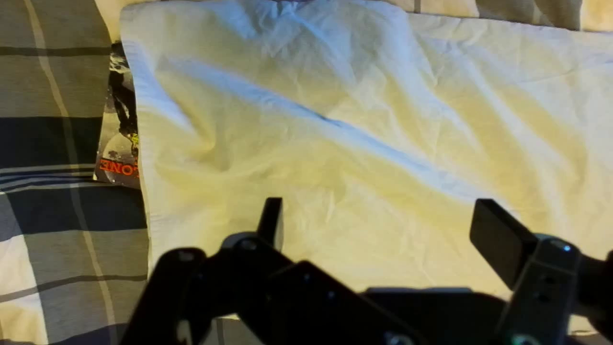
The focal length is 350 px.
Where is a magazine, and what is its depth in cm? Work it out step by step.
Pixel: (117, 139)
Endpoints: (111, 46), (116, 185)
Apparent size = √((116 - 111)² + (185 - 46)²) = 139 px
Physical size ≈ 16.8 cm
Depth = focal length × physical size / apparent size = 350 × 16.8 / 139 = 42.3 cm
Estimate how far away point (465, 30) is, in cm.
42.5
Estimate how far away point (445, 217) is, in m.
0.44
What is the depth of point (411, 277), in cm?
46.1
